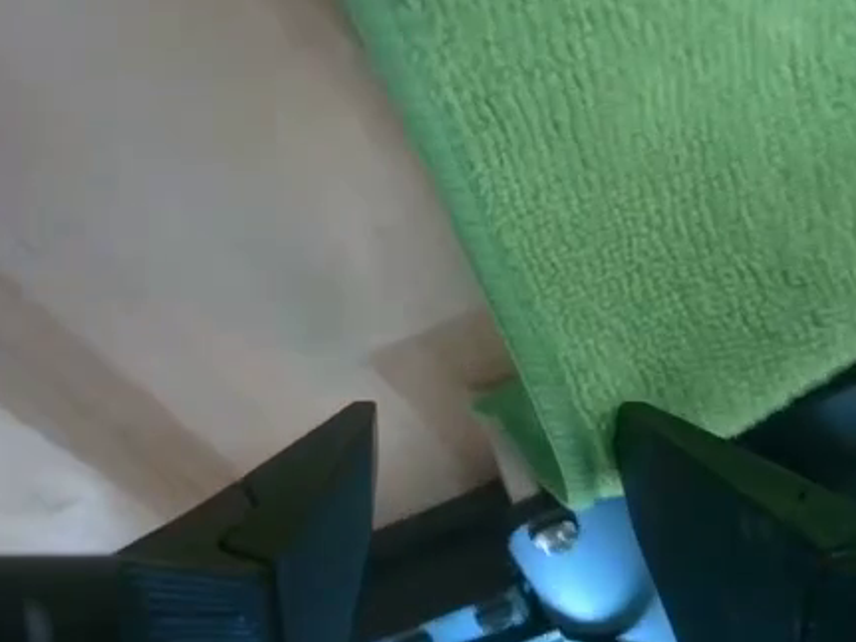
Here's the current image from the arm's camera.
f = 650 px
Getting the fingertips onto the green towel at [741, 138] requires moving 1.4 in right, 1.8 in up and 0.1 in forward.
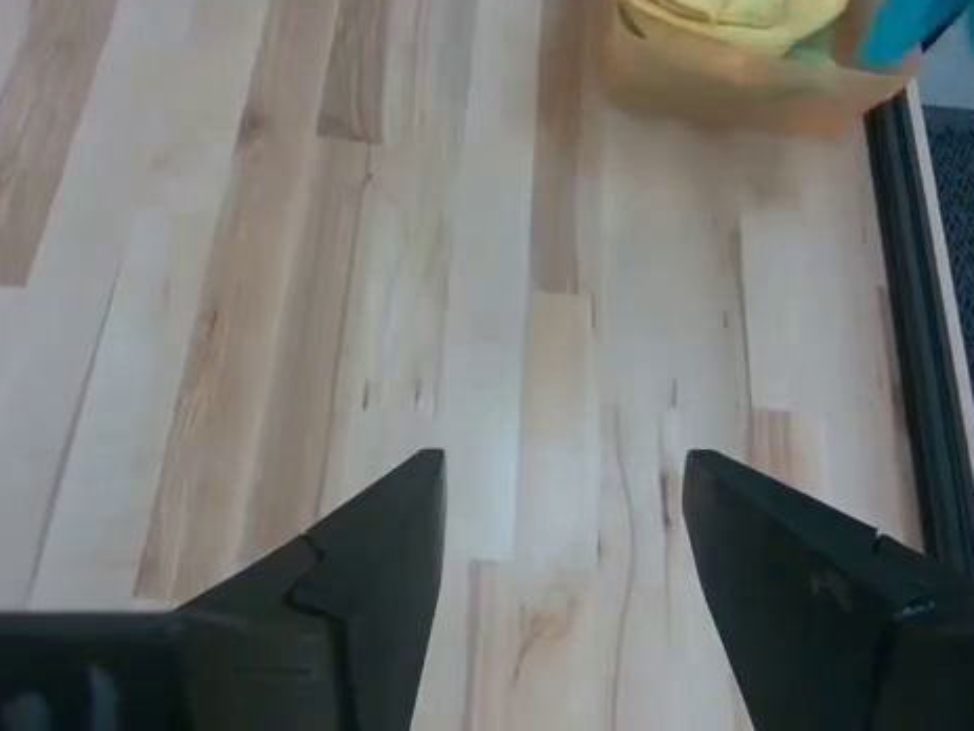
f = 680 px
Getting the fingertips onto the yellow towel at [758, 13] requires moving 5.3 in right, 4.1 in up and 13.2 in forward.
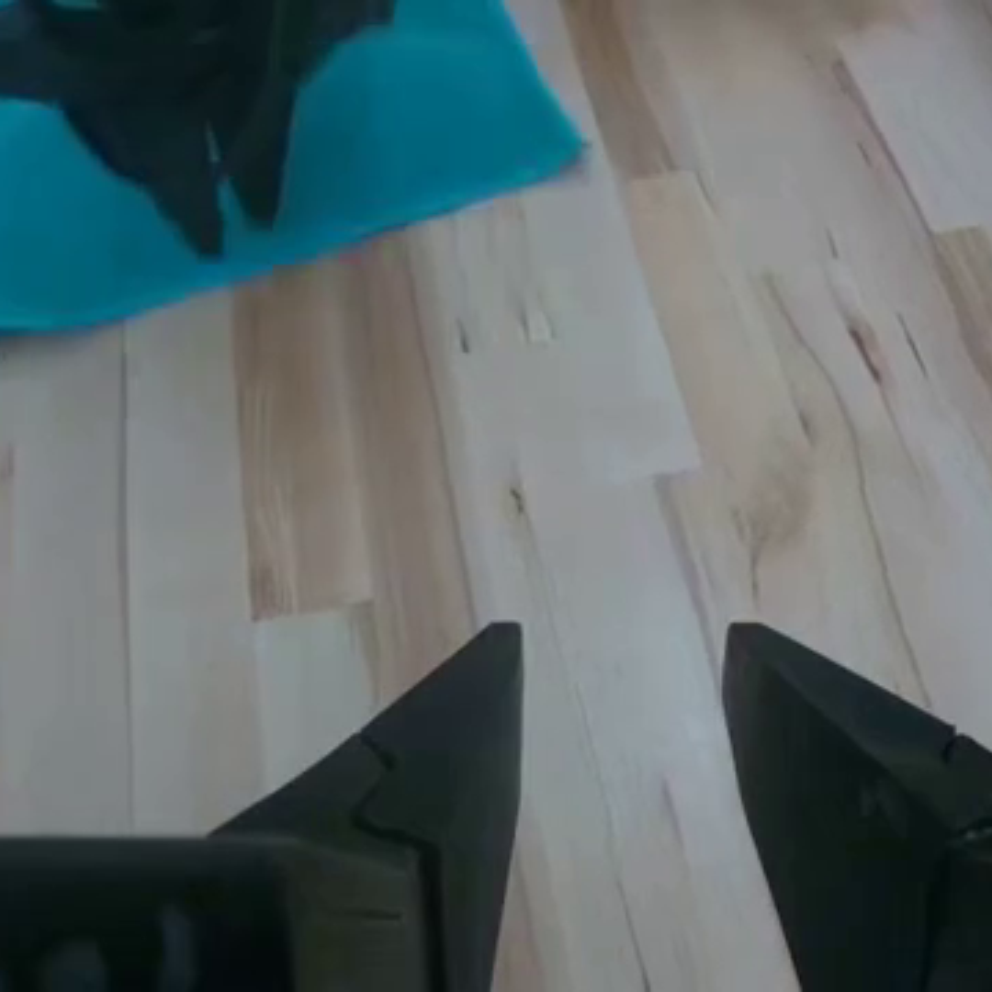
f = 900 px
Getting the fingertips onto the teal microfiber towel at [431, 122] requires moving 2.5 in left, 3.0 in up and 14.1 in forward.
